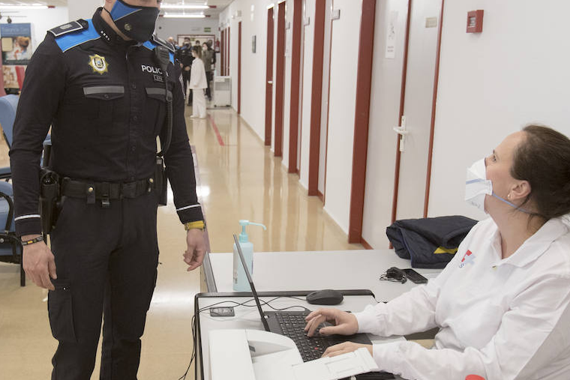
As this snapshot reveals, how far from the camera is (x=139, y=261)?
2.03m

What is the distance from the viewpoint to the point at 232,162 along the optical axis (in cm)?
867

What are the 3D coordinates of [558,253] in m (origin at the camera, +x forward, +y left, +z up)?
(1.45, -0.60, -0.14)

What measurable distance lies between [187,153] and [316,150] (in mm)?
4604

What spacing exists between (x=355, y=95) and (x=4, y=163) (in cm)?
517

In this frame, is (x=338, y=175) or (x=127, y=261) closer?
(x=127, y=261)

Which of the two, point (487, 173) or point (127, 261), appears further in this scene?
point (127, 261)

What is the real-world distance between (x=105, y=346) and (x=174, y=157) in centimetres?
72

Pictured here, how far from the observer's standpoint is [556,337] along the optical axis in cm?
140

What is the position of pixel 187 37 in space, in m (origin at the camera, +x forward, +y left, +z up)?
(22.13, 3.45, 5.36)

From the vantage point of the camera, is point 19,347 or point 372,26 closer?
point 19,347

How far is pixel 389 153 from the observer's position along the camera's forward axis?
4.45 meters

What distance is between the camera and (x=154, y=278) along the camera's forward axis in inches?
84.7

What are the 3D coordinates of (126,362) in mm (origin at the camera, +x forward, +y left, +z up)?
(2175, 566, -616)

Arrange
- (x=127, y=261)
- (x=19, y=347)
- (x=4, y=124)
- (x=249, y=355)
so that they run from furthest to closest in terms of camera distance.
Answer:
1. (x=4, y=124)
2. (x=19, y=347)
3. (x=127, y=261)
4. (x=249, y=355)

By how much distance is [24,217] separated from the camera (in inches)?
69.8

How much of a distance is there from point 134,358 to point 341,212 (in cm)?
353

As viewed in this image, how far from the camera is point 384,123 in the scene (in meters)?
4.55

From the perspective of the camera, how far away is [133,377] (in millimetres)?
2219

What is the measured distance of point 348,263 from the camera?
246 centimetres

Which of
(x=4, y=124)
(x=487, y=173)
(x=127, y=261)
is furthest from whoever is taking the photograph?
(x=4, y=124)

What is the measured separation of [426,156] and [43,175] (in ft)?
8.00

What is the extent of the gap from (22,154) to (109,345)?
0.78 metres
